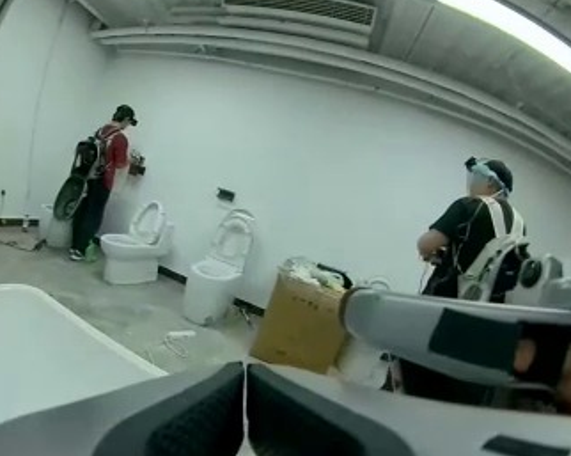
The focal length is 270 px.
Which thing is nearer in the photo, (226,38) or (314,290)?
(314,290)

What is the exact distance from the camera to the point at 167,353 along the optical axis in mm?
1501

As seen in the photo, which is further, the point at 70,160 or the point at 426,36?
the point at 70,160

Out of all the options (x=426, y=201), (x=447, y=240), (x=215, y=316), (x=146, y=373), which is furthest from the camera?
(x=426, y=201)

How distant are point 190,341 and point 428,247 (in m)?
1.618

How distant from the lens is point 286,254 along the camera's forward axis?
2681mm

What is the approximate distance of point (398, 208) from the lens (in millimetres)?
2577

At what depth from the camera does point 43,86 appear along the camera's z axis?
2.077 metres

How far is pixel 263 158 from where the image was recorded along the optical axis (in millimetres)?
2678

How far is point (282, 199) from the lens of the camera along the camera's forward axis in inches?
105.16

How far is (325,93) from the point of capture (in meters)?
2.608

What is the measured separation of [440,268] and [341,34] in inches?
79.00

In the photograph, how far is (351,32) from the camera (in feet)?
6.524

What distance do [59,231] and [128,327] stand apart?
57.74 inches

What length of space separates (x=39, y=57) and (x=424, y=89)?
393.8 centimetres

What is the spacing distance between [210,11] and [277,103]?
120.3 centimetres

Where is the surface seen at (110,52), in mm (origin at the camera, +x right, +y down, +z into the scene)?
(-2276, -2432, 2785)

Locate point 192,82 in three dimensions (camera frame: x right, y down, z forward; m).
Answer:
(-1.021, -1.684, 2.731)

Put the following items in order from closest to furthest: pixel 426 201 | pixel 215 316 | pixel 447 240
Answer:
1. pixel 447 240
2. pixel 215 316
3. pixel 426 201

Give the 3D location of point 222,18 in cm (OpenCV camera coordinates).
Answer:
(-53.0, -198.8, 211.7)

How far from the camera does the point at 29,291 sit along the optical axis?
1.974 ft

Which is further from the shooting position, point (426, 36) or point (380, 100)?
point (380, 100)

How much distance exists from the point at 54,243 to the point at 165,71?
236.3 centimetres
